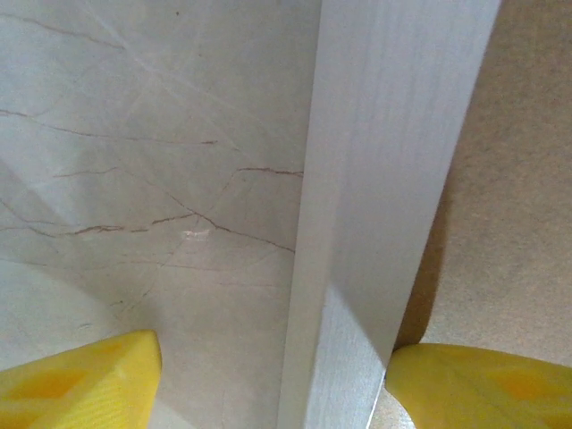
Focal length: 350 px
So how far is the surface at 301,177 from the surface at 154,99, in cm? Digits only. Answer: 3.1
Roughly how far is the surface at 257,229 from the surface at 485,250 in the actual scene, in cm? Digits only. Answer: 5.7
Is the surface at 154,99 less than 3 centimeters out from the lens? Answer: no
